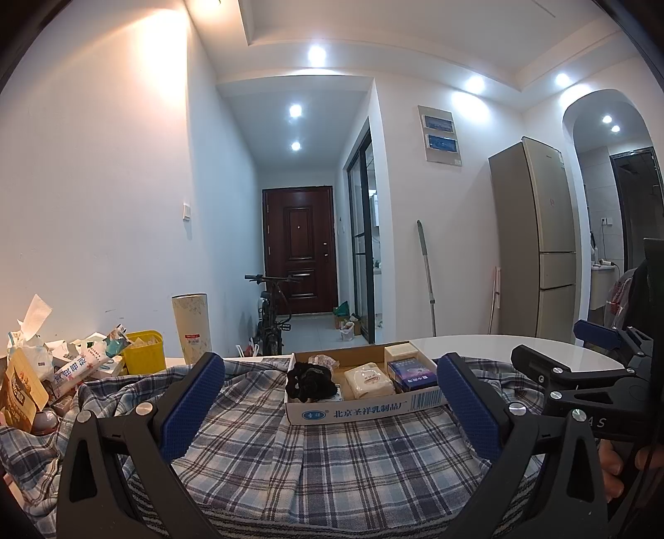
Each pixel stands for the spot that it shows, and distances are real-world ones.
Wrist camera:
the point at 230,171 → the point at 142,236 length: 1.55 m
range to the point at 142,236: 0.82 m
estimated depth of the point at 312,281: 4.33 m
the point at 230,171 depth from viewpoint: 2.11 m
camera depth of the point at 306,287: 4.32 m
